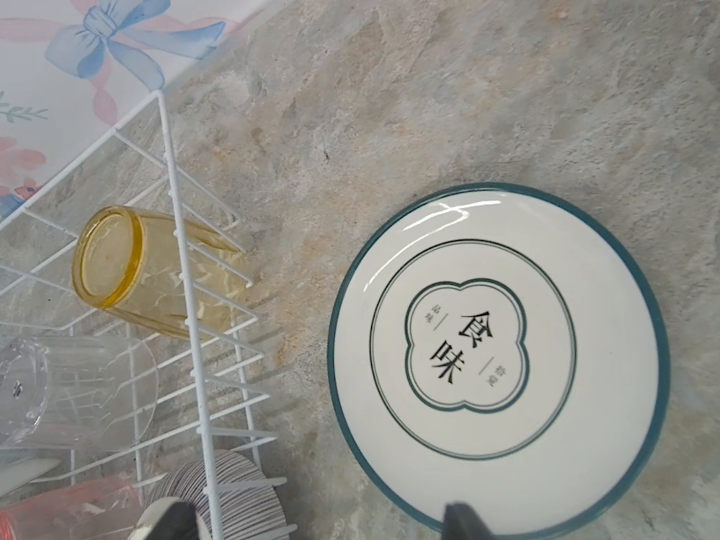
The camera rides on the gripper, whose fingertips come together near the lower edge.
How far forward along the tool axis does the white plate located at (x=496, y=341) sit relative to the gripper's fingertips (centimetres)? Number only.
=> 16.0
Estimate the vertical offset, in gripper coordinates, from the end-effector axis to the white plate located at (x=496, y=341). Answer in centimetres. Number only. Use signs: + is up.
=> -7.7
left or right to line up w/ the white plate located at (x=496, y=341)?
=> right
